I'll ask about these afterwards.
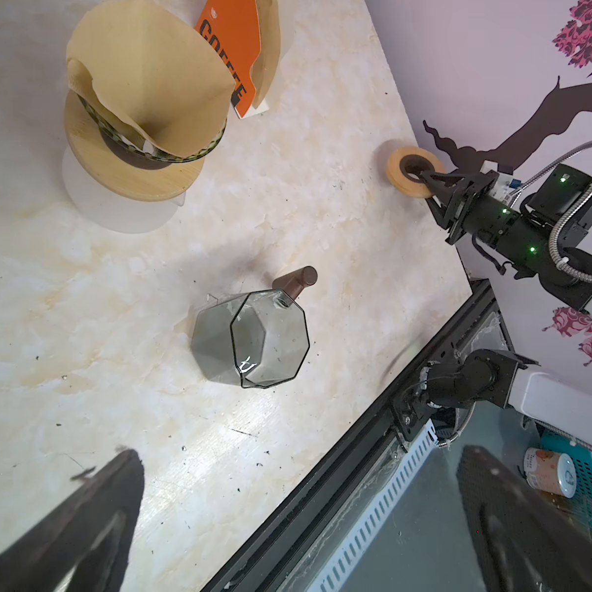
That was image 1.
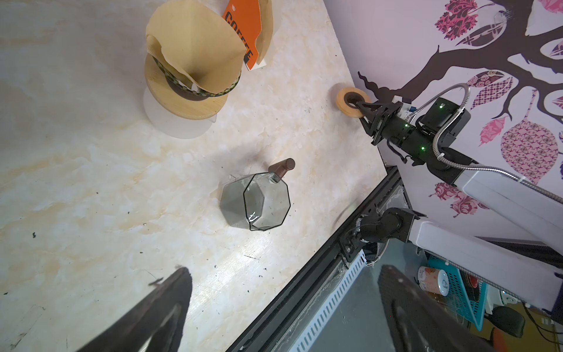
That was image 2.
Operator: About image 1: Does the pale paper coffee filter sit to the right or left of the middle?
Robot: Left
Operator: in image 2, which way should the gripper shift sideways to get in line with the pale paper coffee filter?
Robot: Left
